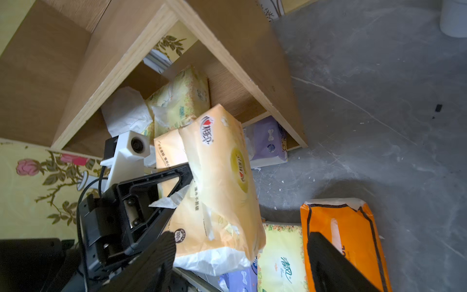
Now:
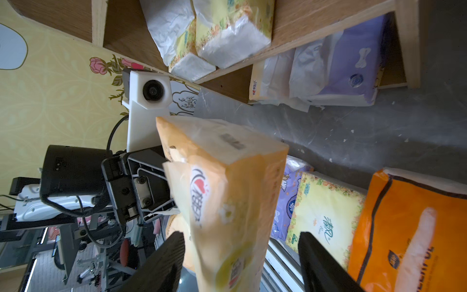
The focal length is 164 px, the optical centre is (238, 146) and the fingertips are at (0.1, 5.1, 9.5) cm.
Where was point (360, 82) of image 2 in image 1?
[273, 149]
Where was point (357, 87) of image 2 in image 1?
[273, 152]
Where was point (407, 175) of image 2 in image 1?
[316, 201]
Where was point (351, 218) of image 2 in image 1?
[299, 250]
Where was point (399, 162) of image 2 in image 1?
[315, 196]
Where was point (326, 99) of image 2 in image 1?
[258, 162]
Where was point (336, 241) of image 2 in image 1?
[295, 277]
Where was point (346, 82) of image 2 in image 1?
[266, 150]
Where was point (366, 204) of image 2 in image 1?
[303, 232]
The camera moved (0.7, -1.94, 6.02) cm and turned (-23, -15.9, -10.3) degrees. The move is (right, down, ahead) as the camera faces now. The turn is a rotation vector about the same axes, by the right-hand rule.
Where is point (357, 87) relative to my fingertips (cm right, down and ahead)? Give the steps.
Match in image 1: (273, 152)
Lens distortion: small
Without the rotation = (273, 152) rotated by (23, 15.9, 10.3) degrees = (334, 92)
Parallax in x = 334 - 357 = -23 px
Pixels from centre = 334 - 238 = 96 px
Depth = (focal length * move right - pixels from centre * move ahead) / parallax = (164 * 0.7 - 96 * 6.02) / (-23) = (114.8 - 577.92) / (-23) = -463.12 / (-23) = 20.1 cm
Right of the camera: about 14.6 cm
Down from the camera: about -6.8 cm
Offset = (right, down, depth) - fingertips = (14.6, -6.8, 20.1) - (0.1, 5.1, 9.5) = (14.5, -11.9, 10.6) cm
Would the fingertips close on that exact spot? no
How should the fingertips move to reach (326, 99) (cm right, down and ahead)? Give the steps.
Match in image 1: (258, 162)
Lens distortion: small
Without the rotation = (258, 162) rotated by (23, 15.9, 10.3) degrees = (312, 101)
Parallax in x = 312 - 326 = -14 px
Pixels from centre = 312 - 238 = 74 px
Depth = (focal length * move right - pixels from centre * move ahead) / parallax = (164 * 0.7 - 74 * 6.02) / (-14) = (114.8 - 445.48) / (-14) = -330.68 / (-14) = 23.6 cm
Right of the camera: about 12.6 cm
Down from the camera: about -6.4 cm
Offset = (right, down, depth) - fingertips = (12.6, -6.4, 23.6) - (0.1, 5.1, 9.5) = (12.5, -11.5, 14.1) cm
Would the fingertips close on that exact spot? no
